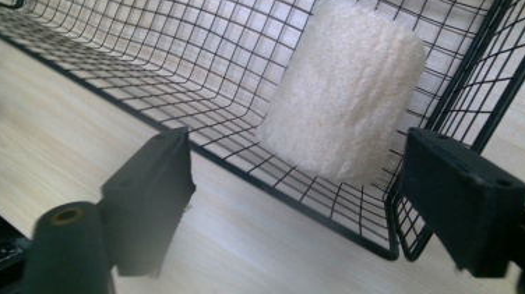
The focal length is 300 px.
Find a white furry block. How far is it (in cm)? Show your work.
Location: (326, 130)
Opposite edges: (307, 172), (382, 18)
Size in the image = sqrt((382 - 307)**2 + (172 - 18)**2) = 171 px
Actual size ~ 7.4 cm
Depth = focal length * actual size / size in the image = 300 * 7.4 / 171 = 13.0 cm
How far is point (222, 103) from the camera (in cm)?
22.1
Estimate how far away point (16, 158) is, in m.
0.302
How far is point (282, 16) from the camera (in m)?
0.203
